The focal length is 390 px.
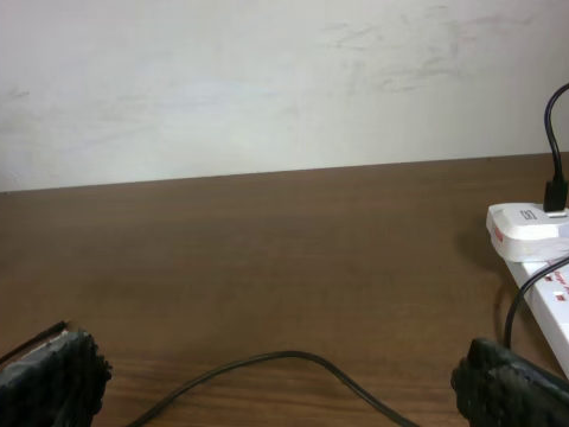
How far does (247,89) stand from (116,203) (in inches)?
10.92

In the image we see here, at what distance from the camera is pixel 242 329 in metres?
0.34

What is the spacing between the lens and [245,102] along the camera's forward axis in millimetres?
596

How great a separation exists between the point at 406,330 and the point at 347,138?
14.09 inches

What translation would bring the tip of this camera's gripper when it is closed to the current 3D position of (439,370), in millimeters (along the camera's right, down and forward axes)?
(113, 80, 184)

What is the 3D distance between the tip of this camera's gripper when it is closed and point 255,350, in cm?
23.8

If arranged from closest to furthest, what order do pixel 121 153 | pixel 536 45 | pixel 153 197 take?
1. pixel 536 45
2. pixel 153 197
3. pixel 121 153

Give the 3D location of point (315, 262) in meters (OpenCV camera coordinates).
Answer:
(0.034, 0.053, 0.413)

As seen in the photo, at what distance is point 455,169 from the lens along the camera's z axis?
0.57 m

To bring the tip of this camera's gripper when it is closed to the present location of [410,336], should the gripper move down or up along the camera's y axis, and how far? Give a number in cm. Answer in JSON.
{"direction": "down", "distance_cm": 6.4}

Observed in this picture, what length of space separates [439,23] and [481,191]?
0.764ft

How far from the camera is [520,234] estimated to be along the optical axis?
32.4 cm

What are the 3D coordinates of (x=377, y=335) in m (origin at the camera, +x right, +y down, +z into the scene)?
(0.076, 0.100, 0.315)

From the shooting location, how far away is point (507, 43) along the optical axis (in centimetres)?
51.5

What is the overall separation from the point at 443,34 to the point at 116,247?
20.49 inches

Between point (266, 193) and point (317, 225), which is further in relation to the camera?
point (266, 193)

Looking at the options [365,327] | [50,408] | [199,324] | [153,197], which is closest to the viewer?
[50,408]

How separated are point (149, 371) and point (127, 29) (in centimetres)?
49.2

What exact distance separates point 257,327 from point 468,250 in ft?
0.75

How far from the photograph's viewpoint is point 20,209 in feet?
2.15

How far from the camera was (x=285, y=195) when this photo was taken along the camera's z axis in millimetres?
565

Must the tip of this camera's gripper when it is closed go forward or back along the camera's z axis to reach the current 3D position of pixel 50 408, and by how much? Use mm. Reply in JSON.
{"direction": "back", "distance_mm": 19}

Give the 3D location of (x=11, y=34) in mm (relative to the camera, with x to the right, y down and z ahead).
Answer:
(-425, -278, 591)

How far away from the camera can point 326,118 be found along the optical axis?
591mm

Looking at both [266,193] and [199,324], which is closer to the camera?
[199,324]

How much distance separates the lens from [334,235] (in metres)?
0.46

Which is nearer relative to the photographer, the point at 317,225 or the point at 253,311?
the point at 253,311
